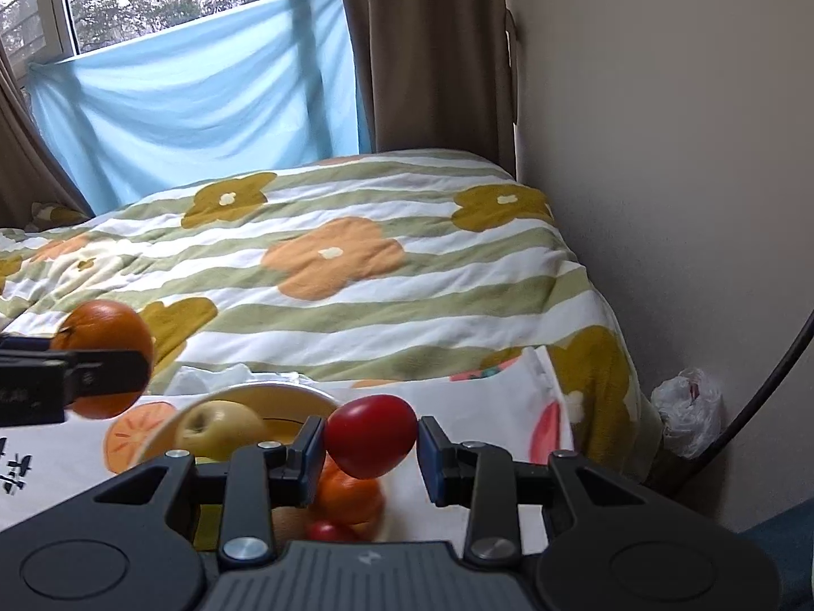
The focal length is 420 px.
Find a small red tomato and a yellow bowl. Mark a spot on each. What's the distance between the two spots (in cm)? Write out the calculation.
Small red tomato: at (369, 434), depth ≈ 12.9 cm
Yellow bowl: at (284, 406), depth ≈ 32.6 cm
Gap across the image ≈ 7.2 cm
Depth gap = 32.6 - 12.9 = 19.7 cm
Distance = √(gap across the image² + depth gap²) = √(7.2² + 19.7²) = 21.0 cm
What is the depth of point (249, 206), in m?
1.064
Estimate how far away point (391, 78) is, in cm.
116.3
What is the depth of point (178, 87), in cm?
124.4
